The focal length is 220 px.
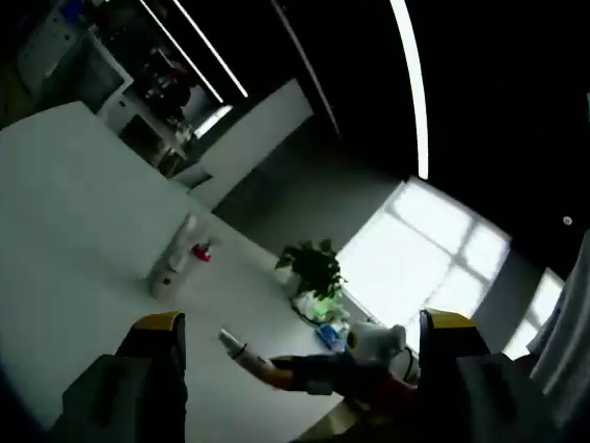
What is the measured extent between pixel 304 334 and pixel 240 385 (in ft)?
1.734

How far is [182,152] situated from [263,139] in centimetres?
116.3

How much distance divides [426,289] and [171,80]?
5592 mm

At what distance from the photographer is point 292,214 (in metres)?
3.167

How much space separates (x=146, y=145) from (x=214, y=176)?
1995mm

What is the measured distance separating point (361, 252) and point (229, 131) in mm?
2260

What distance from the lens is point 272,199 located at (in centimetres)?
342.6

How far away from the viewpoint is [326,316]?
1208mm

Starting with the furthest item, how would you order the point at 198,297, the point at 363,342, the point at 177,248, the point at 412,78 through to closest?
the point at 412,78 > the point at 198,297 > the point at 177,248 > the point at 363,342

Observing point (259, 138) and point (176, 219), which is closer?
point (176, 219)

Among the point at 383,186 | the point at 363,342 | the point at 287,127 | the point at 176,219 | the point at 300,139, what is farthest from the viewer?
the point at 300,139

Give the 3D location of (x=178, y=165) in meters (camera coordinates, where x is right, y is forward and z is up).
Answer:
(-1.513, 2.495, 0.699)

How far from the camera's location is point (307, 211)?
3.095 meters

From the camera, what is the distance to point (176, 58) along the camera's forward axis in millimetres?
3764

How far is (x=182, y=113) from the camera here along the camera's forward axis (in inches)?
170.70

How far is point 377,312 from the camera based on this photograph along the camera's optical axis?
2169mm

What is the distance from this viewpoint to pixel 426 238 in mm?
2286

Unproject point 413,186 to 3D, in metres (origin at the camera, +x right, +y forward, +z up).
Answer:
(1.601, 2.643, 0.462)

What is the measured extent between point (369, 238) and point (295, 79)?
2.410 m

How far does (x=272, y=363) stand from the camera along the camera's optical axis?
0.882 ft

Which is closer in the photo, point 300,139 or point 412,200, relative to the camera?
point 412,200

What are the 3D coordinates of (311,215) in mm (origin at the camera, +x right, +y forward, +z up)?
(222, 3046, 79)

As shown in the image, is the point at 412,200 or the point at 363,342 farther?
the point at 412,200
